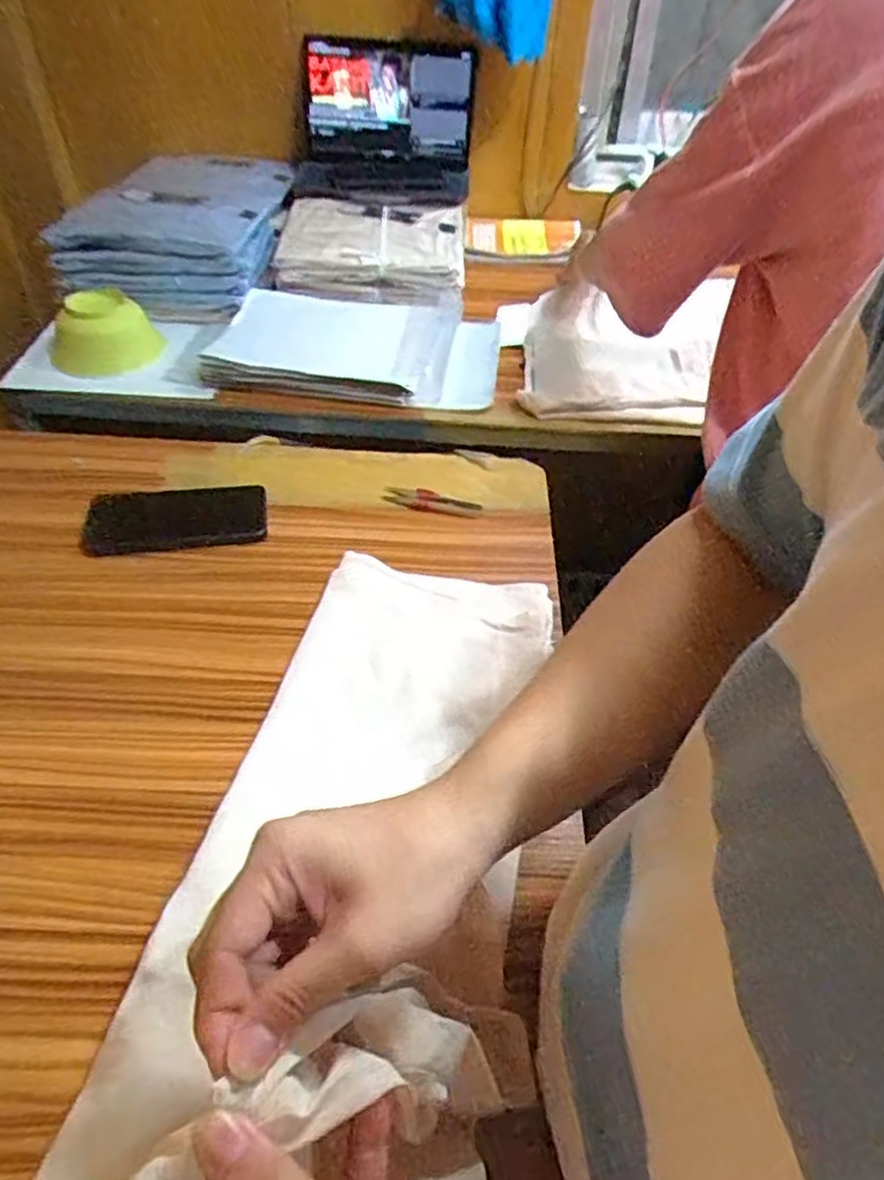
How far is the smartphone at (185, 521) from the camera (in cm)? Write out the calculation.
Edge pixels: (81, 528), (267, 515)
Actual size across the view ≈ 18.1 cm
Size in pixels = √((267 − 81)² + (528 − 515)²) = 186 px
Focal length ≈ 730 px
Distance = focal length × actual size ÷ size in pixels = 730 × 18.1 ÷ 186 = 71.0 cm
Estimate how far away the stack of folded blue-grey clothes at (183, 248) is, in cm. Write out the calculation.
Edge pixels: (42, 238), (277, 238)
Actual size across the view ≈ 33.9 cm
Size in pixels = 277 − 42 = 235 px
Distance = focal length × actual size ÷ size in pixels = 730 × 33.9 ÷ 235 = 105.3 cm
